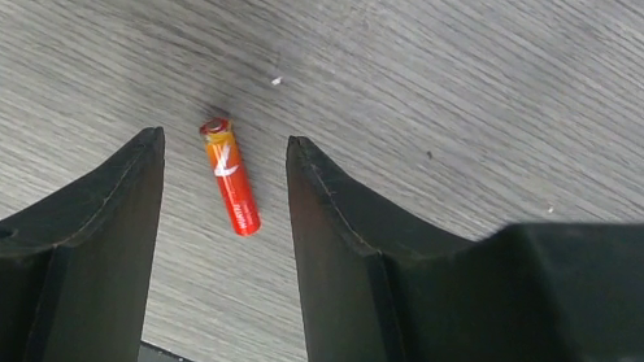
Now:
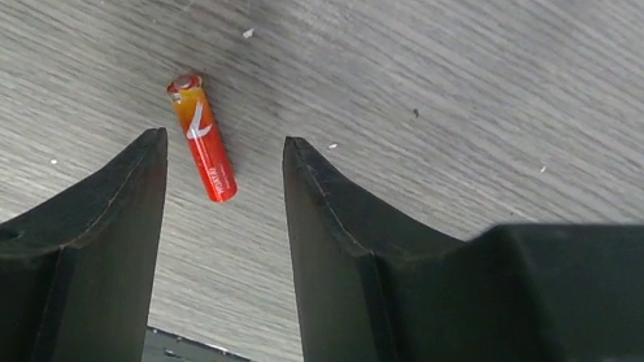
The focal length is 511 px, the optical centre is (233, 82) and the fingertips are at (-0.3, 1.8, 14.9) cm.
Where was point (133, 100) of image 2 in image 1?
[170, 139]
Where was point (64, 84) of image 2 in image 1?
[109, 124]
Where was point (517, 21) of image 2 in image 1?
[521, 72]
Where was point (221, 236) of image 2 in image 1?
[246, 268]
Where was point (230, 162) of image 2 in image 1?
[255, 197]
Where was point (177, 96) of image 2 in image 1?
[207, 138]
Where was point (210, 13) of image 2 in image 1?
[244, 63]
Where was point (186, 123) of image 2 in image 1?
[215, 161]
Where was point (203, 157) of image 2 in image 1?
[230, 193]
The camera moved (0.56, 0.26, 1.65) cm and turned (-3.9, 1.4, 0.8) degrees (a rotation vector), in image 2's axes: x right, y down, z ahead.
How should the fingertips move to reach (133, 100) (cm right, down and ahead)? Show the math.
In image 1: (170, 139)
Lens distortion: small
With the camera's turn undone = (170, 139) rotated by (3.9, -1.4, -0.8) degrees = (158, 105)
Disparity in x = 158 − 133 = 25 px
Pixels from centre = 158 − 233 = -75 px
Depth = (focal length × move right − pixels from centre × move ahead) / disparity = (511 × 0.56 − (-75) × 1.65) / 25 = (286.16 − (-123.75)) / 25 = 409.91 / 25 = 16.4 cm
Right of the camera = (x − centre x) × depth / focal length = (133 − 233) × 16.4 / 511 = -3.2 cm
Down from the camera = (y − centre y) × depth / focal length = (100 − 82) × 16.4 / 511 = 0.6 cm
Offset = (right, down, depth) − fingertips = (-3.2, 0.6, 16.4) − (-0.3, 1.8, 14.9) = (-2.9, -1.2, 1.5) cm
Would closing now pinch that exact spot? no
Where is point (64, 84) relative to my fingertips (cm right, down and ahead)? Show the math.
In image 1: (109, 124)
Lens distortion: small
With the camera's turn undone = (109, 124) rotated by (3.9, -1.4, -0.8) degrees = (96, 91)
Disparity in x = 96 − 64 = 32 px
Pixels from centre = 96 − 233 = -137 px
Depth = (focal length × move right − pixels from centre × move ahead) / disparity = (511 × 0.56 − (-137) × 1.65) / 32 = (286.16 − (-226.05)) / 32 = 512.21 / 32 = 16.0 cm
Right of the camera = (x − centre x) × depth / focal length = (64 − 233) × 16.0 / 511 = -5.3 cm
Down from the camera = (y − centre y) × depth / focal length = (84 − 82) × 16.0 / 511 = 0.1 cm
Offset = (right, down, depth) − fingertips = (-5.3, 0.1, 16.0) − (-0.3, 1.8, 14.9) = (-5.0, -1.7, 1.1) cm
Would closing now pinch that exact spot? no
